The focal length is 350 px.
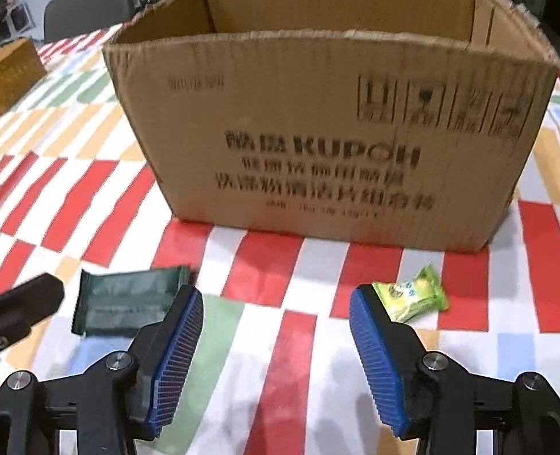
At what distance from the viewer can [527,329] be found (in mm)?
185

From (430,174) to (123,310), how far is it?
8.08 inches

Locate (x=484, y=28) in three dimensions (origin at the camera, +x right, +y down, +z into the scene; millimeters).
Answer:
(149, -139, 193)

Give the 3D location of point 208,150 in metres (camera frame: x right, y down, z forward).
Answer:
(-0.041, -0.044, 0.198)

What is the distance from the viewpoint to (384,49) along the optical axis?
124 mm

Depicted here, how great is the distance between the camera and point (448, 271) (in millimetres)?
220

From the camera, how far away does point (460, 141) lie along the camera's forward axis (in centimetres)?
14.9

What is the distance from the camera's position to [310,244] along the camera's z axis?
0.812ft

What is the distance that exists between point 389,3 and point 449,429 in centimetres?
27.1

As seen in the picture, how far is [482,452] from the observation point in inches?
5.79

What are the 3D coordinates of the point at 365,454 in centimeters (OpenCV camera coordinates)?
(4.6, 12.5, 16.1)

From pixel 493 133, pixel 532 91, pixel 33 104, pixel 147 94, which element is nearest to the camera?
pixel 532 91

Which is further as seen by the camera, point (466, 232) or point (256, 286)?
point (256, 286)

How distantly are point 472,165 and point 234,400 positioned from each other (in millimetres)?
182

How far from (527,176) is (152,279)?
1.051 feet

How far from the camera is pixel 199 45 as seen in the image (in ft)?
0.465

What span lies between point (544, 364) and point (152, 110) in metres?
0.286

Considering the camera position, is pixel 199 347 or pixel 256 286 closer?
pixel 199 347

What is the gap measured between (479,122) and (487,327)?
131 millimetres

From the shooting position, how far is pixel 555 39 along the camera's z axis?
6.292ft

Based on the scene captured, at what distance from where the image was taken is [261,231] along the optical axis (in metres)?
0.260

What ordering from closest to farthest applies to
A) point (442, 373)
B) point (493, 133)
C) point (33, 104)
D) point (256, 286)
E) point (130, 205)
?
point (442, 373), point (493, 133), point (256, 286), point (130, 205), point (33, 104)

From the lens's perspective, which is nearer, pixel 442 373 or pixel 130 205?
pixel 442 373
